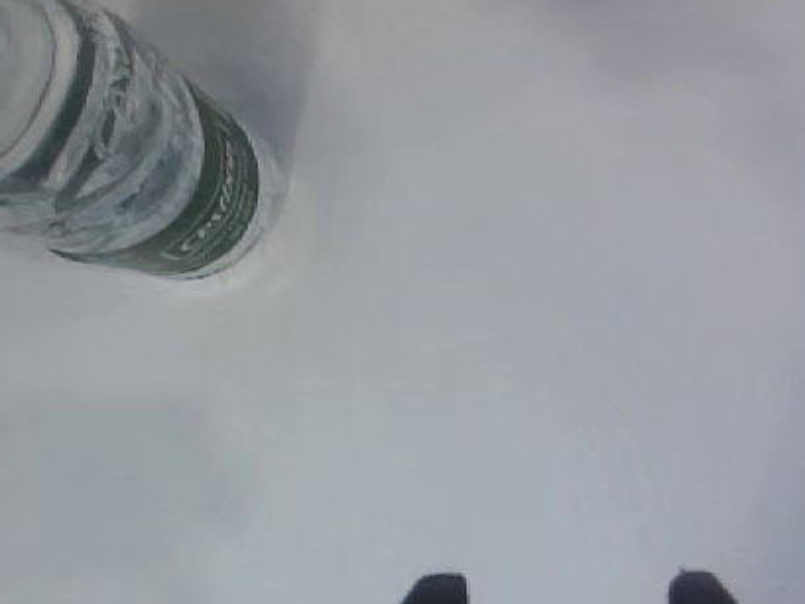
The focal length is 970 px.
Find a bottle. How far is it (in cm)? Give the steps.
Location: (60, 126)
Opposite edges: (28, 234), (121, 22)
Size in pixels = sqrt((121 - 28)**2 + (234 - 22)**2) = 232 px
Real size ~ 5.5 cm
Depth = focal length * real size / size in pixels = 970 * 5.5 / 232 = 23.0 cm
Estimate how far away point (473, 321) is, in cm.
34.8
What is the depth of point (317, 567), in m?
0.350
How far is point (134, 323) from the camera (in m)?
0.345
